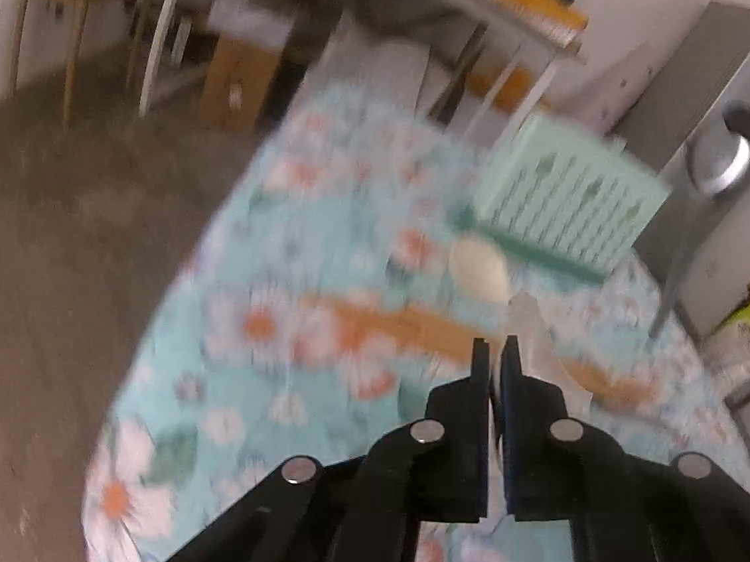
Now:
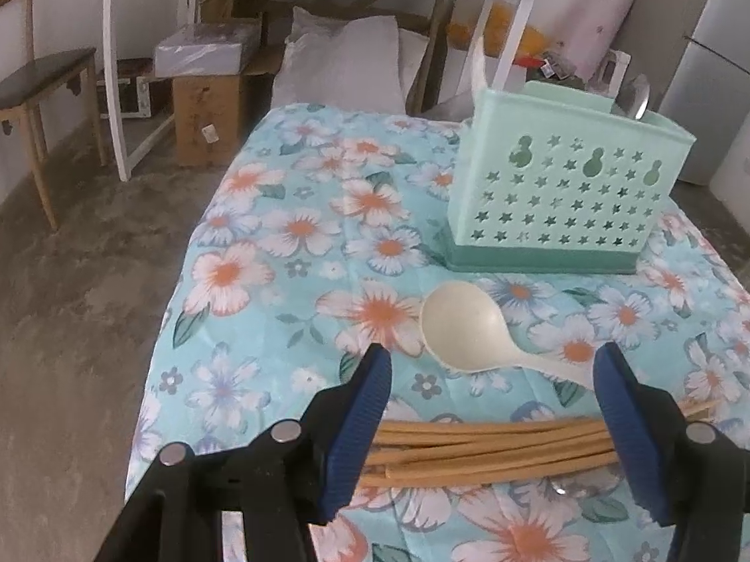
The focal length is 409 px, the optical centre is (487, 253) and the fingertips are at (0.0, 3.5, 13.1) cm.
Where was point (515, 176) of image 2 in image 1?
[536, 181]
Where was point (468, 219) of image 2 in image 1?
[494, 201]
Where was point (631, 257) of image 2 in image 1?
[602, 275]
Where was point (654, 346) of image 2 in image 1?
[612, 336]
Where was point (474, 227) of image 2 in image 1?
[496, 209]
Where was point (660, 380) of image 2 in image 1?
[614, 358]
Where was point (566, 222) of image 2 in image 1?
[561, 228]
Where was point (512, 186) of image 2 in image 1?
[532, 188]
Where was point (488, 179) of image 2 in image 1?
[518, 175]
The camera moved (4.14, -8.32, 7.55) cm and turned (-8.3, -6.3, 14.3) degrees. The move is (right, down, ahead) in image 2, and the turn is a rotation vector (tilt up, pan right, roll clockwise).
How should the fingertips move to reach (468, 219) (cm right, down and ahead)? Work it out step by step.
Same point in image 1: (494, 201)
Lens distortion: small
Without the rotation = (494, 201) rotated by (8.3, 6.3, -14.3) degrees = (519, 133)
Shift in y = 133 − 219 = -86 px
Pixels from centre = 133 − 253 = -120 px
Depth = (focal length × move down − pixels from centre × move ahead) ÷ shift = (409 × (-8.32) − (-120) × 7.55) ÷ (-86) = (-3402.88 − (-906)) ÷ (-86) = -2496.88 ÷ (-86) = 29.0 cm
Right of the camera = (x − centre x) × depth ÷ focal length = (468 − 487) × 29.0 ÷ 409 = -1.3 cm
Down from the camera = (y − centre y) × depth ÷ focal length = (219 − 253) × 29.0 ÷ 409 = -2.4 cm
Offset = (right, down, depth) − fingertips = (-1.3, -2.4, 29.0) − (0.0, 3.5, 13.1) = (-1.3, -5.9, 15.9) cm
If I closed now, would that point be between the fingertips? no
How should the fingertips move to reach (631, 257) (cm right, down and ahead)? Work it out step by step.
Same point in image 1: (602, 275)
Lens distortion: small
Without the rotation = (602, 275) rotated by (8.3, 6.3, -14.3) degrees = (647, 180)
Shift in y = 180 − 257 = -77 px
Pixels from centre = 180 − 253 = -73 px
Depth = (focal length × move down − pixels from centre × move ahead) ÷ shift = (409 × (-8.32) − (-73) × 7.55) ÷ (-77) = (-3402.88 − (-551.15)) ÷ (-77) = -2851.73 ÷ (-77) = 37.0 cm
Right of the camera ≈ 13.6 cm
Down from the camera ≈ 0.4 cm
Offset = (right, down, depth) − fingertips = (13.6, 0.4, 37.0) − (0.0, 3.5, 13.1) = (13.6, -3.1, 23.9) cm
If I closed now, would that point be between the fingertips? no
